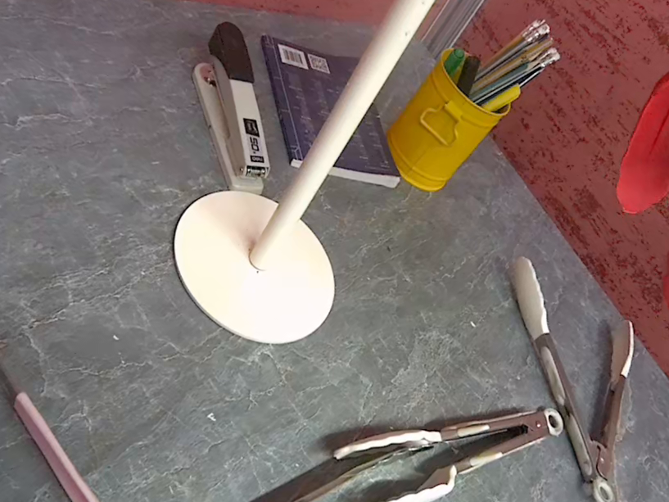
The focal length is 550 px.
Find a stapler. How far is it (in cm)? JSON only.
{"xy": [222, 79], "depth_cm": 50.2}
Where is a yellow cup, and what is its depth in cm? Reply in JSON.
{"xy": [440, 129], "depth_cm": 58.3}
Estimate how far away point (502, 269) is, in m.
0.636
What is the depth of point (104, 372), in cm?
34.9
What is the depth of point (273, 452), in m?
0.376
